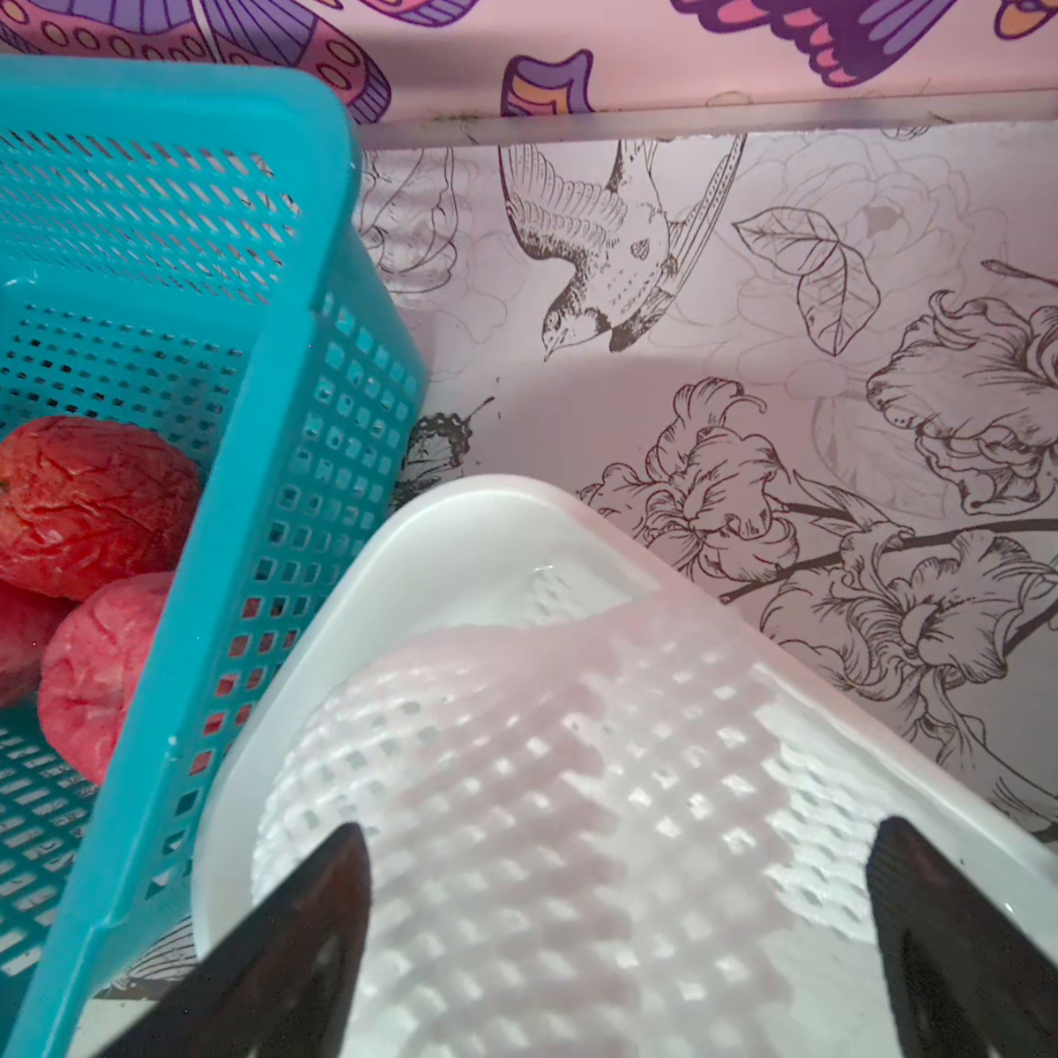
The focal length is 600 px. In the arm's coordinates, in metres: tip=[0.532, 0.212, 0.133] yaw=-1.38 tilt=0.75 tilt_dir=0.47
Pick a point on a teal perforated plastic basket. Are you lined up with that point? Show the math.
Teal perforated plastic basket: at (70, 236)
Spot straight below the gripper: (703, 765)
Gap right in the image: about -0.279 m
Gap up in the image: about 0.210 m
Image right, in the arm's axes = (cos(yaw), sin(yaw)) = (cos(-1.38), sin(-1.38)) = (0.190, -0.982)
Image up, in the arm's axes = (-sin(yaw), cos(yaw)) = (0.982, 0.190)
Move = gap right * image right + gap up * image up = -0.279 * (0.190, -0.982) + 0.210 * (0.982, 0.190) = (0.153, 0.314) m
Goal = tip + move = (0.532, 0.212) + (0.153, 0.314) = (0.685, 0.526) m
Distance to move = sqrt(0.153^2 + 0.314^2) = 0.349 m
Lined up (within 0.02 m)? 0.349 >= 0.02, so no
